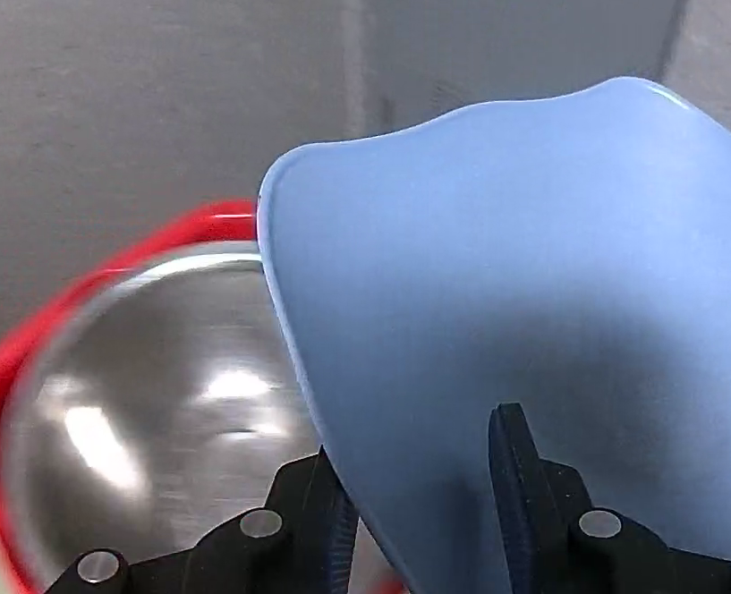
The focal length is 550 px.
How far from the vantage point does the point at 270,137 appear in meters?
1.494

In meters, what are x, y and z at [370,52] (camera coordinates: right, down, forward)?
(0.004, -0.726, 1.541)

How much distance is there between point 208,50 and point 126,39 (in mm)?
220

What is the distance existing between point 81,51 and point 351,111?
2.864 feet

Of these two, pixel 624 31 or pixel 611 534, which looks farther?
pixel 624 31

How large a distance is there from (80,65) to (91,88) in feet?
0.210

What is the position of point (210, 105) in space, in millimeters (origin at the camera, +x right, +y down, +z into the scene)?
(-396, -473, 1295)

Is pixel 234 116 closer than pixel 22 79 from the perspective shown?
No

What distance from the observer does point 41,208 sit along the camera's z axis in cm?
111.9

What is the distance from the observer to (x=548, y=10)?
1.045m

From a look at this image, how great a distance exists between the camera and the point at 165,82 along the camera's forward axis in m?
1.167

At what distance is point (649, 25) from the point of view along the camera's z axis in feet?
2.870

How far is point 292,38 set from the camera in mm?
1335

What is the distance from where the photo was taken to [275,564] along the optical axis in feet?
0.238

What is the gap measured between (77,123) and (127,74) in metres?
0.155

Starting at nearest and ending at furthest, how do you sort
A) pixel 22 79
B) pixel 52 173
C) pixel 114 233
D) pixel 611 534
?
pixel 611 534, pixel 22 79, pixel 52 173, pixel 114 233

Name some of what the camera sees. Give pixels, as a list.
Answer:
- blue plate (603,323)

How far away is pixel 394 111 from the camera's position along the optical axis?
1707 millimetres
